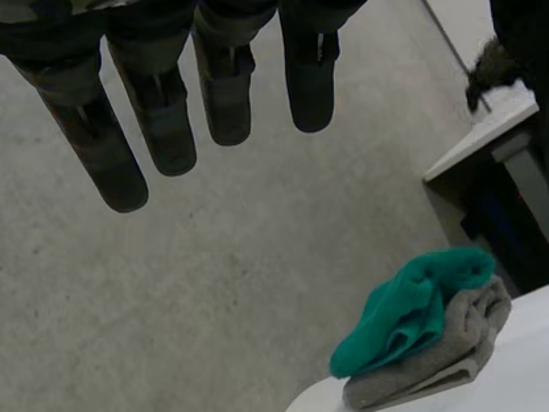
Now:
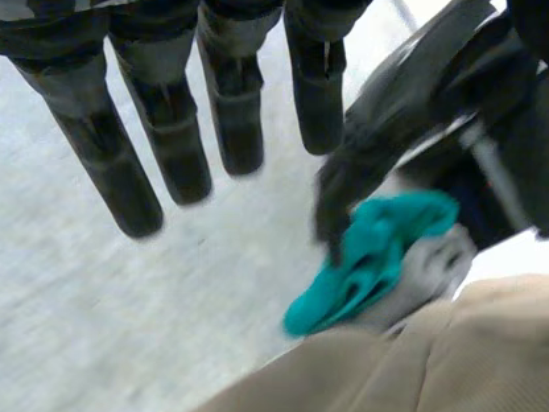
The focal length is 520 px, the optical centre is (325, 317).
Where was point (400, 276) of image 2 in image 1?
[444, 328]
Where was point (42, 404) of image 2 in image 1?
out of view
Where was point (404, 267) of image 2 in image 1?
[447, 319]
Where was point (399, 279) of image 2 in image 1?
[443, 331]
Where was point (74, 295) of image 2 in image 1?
[134, 332]
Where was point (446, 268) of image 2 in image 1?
[485, 315]
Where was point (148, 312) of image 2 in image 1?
[199, 344]
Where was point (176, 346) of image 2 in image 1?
[224, 376]
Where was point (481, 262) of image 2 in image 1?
[517, 307]
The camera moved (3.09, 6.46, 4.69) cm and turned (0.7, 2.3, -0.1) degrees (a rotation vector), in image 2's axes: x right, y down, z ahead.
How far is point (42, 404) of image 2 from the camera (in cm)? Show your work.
Match in image 1: out of view, so can't triangulate
Depth by eye: about 65.1 cm
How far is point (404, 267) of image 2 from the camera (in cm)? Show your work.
Match in image 1: (447, 319)
Lens distortion: small
Without the rotation = (447, 319) rotated by (-0.7, -2.3, 0.1) degrees = (425, 326)
Parallax in y = 326 - 267 = 59 px
Pixels from centre = 326 - 317 = 9 px
Depth = (focal length * move down - pixels from centre * move ahead) / parallax = (520 * 6.46 - 9 * 4.69) / 59 = (3359.2 - 42.21) / 59 = 3316.99 / 59 = 56.2 cm
